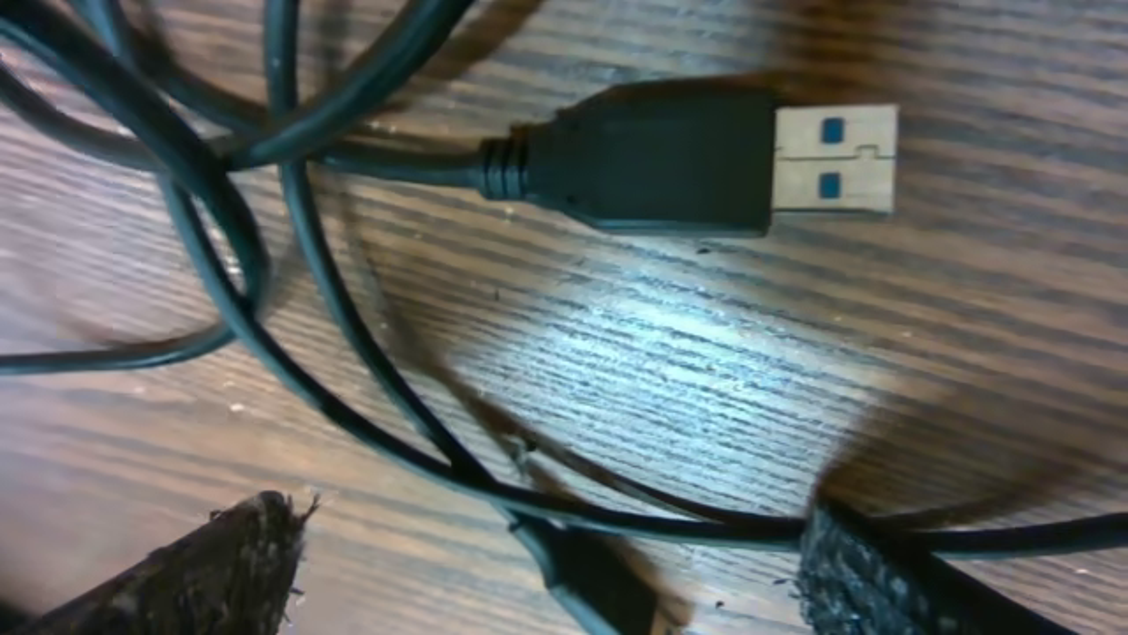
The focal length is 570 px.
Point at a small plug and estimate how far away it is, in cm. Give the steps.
Pixel: (591, 582)
Endpoints: (557, 602), (614, 552)
Span in pixels = sqrt((614 - 557)^2 + (602 - 552)^2) = 76 px
Real span: about 1.5 cm
Depth = focal length * real span / span in pixels = 570 * 1.5 / 76 = 11.2 cm
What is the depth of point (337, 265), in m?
0.10
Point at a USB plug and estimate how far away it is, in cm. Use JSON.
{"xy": [707, 159], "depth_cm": 6.4}
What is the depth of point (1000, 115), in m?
0.06
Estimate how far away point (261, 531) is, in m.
0.08
